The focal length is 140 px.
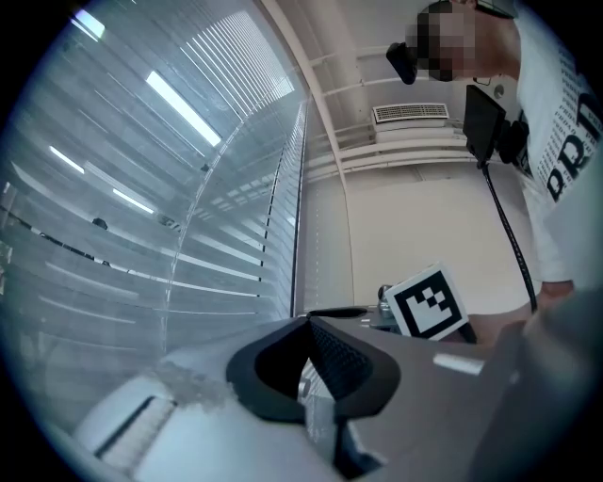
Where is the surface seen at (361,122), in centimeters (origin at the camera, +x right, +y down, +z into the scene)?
(73.7, -161.1, 147.6)

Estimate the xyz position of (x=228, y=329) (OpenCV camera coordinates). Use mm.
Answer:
(-84, 93, 130)

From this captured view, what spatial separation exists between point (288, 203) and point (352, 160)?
1.673 metres

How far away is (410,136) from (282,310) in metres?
2.054

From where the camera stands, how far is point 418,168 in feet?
5.040

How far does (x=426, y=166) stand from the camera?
1501mm

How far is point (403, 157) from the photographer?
129.9cm

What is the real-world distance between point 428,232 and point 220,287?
1849mm

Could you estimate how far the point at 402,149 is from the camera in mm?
1300

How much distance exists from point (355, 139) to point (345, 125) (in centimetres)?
23.9

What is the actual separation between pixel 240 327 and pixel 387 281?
1.510m

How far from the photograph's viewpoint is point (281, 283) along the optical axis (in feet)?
0.727

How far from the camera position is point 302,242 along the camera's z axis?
0.808ft

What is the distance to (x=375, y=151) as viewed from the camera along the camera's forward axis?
136.3 cm

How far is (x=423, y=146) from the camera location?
1.145 m

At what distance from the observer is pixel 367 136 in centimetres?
154.7

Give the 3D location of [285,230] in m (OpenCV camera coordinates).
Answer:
(-0.037, -0.024, 0.251)
